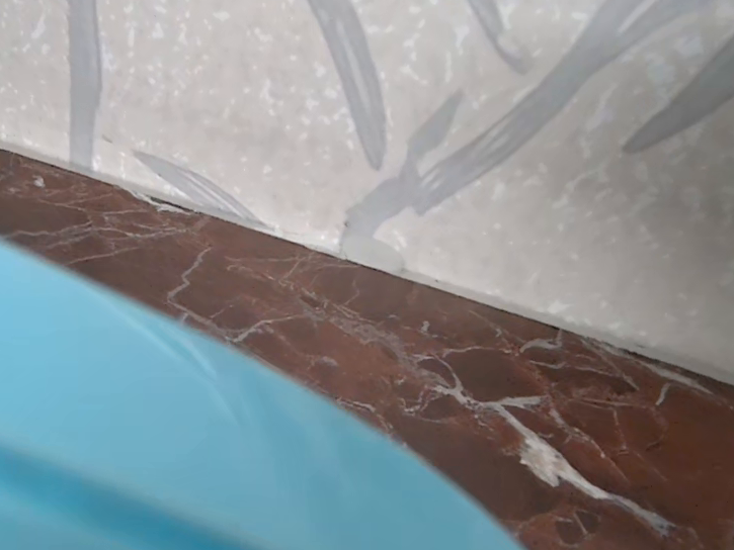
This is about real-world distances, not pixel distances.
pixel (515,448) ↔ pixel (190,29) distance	29.2 centimetres
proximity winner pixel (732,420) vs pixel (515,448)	Pixel (515,448)
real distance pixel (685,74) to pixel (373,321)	19.5 centimetres
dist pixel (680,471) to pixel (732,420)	5.8 centimetres
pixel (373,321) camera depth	37.7 centimetres
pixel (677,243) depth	41.9 centimetres
